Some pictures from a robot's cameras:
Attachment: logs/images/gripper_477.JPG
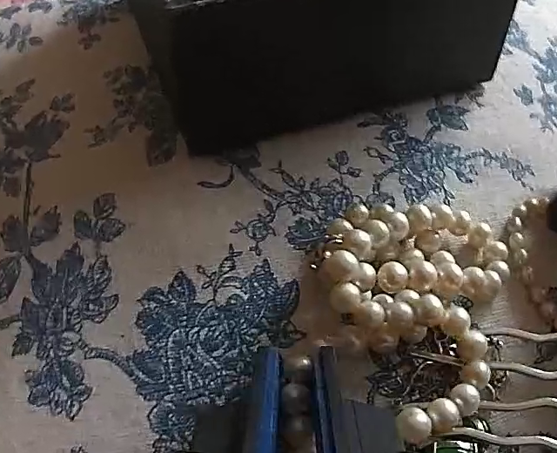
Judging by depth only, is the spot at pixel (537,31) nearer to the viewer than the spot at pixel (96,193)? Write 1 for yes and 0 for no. 0
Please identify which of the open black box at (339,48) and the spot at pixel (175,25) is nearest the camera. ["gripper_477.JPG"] the spot at pixel (175,25)
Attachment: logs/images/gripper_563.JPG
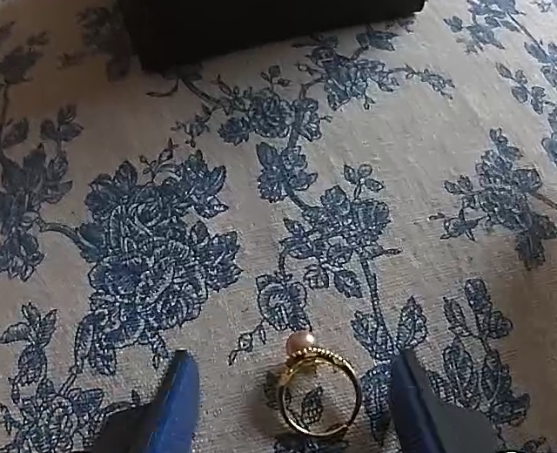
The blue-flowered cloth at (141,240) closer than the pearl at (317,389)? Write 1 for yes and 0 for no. 0
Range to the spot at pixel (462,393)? approximately 127 mm
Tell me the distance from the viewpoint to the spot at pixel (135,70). approximately 196 mm
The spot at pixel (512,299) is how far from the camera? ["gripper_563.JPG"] approximately 142 mm
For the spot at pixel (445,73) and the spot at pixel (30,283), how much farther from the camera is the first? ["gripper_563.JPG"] approximately 56 mm
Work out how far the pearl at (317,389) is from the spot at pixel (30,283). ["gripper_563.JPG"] approximately 86 mm
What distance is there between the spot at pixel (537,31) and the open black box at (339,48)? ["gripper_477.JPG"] approximately 140 mm
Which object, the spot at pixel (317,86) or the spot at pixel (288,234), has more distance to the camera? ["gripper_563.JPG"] the spot at pixel (317,86)
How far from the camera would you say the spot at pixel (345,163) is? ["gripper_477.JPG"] approximately 175 mm
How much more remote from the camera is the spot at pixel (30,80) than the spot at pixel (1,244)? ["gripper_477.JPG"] approximately 51 mm
